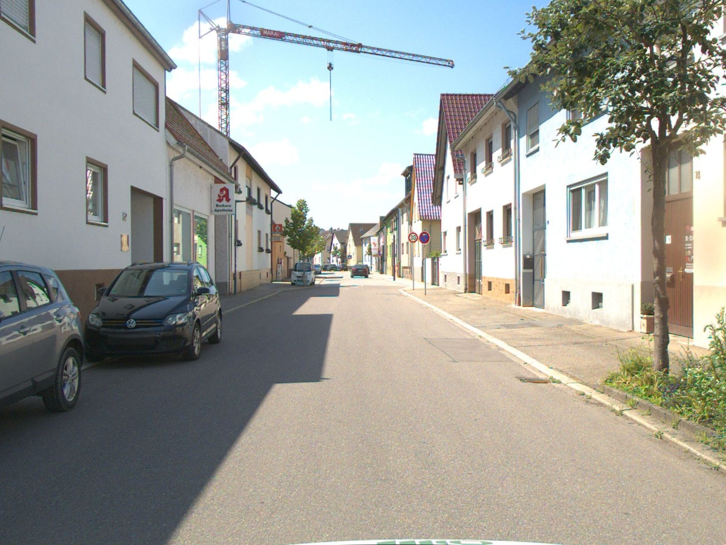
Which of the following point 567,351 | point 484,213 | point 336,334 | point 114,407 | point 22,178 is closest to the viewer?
point 114,407

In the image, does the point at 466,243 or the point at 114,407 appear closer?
the point at 114,407

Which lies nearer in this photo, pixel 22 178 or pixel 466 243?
pixel 22 178

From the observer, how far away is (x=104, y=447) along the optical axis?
6.57 m

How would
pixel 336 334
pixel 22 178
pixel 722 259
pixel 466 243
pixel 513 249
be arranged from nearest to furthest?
pixel 722 259 < pixel 22 178 < pixel 336 334 < pixel 513 249 < pixel 466 243

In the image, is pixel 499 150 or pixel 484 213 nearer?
pixel 499 150

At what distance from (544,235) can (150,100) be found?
12.5m

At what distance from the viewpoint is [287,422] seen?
7221mm

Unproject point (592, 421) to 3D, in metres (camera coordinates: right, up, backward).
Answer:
(2.29, -1.42, -7.23)

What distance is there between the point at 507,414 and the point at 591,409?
0.99 meters

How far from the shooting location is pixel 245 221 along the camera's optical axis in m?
42.1

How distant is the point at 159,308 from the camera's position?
11.7 m

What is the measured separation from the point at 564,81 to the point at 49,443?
6.20 metres

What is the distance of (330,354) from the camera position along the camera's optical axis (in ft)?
40.8

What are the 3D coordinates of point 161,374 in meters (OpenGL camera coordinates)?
(-2.92, -1.42, -10.79)

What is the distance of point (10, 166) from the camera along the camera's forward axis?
44.0 ft

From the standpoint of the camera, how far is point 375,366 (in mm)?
10986

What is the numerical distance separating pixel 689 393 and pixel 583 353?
4.83 metres

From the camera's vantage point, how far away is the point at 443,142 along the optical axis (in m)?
41.5

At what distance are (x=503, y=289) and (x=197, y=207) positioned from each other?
1194 cm

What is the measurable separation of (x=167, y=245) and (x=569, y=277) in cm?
1250

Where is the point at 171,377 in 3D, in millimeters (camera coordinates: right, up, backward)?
(-2694, -1411, -10483)

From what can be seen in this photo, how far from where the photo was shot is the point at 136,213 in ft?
75.7
